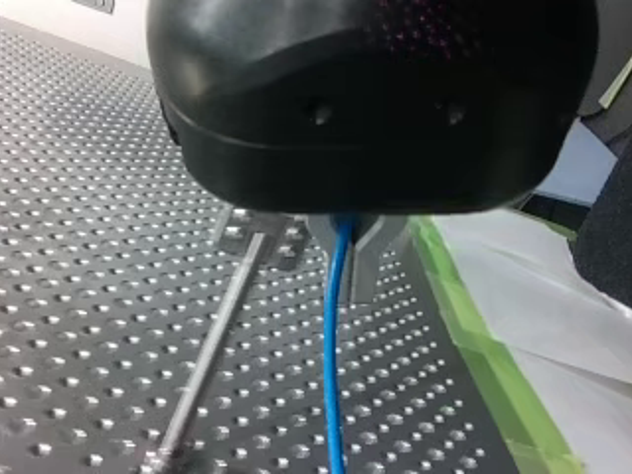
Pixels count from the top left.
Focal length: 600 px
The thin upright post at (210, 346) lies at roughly 23 centimetres from the camera.
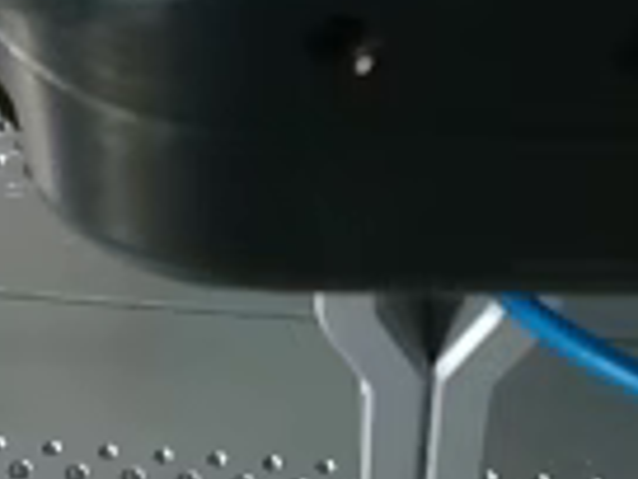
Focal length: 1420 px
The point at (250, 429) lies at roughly 52 centimetres from the camera.
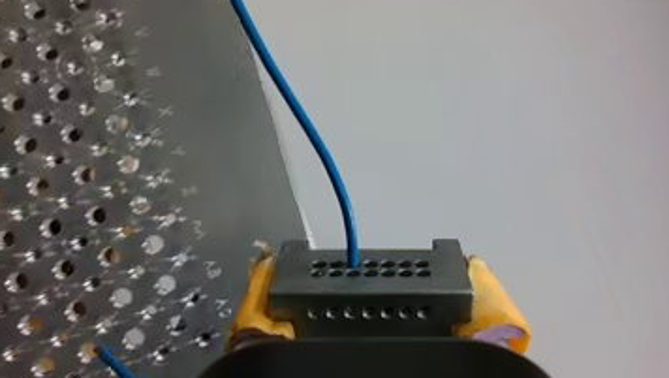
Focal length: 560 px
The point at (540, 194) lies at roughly 34 centimetres from the camera.
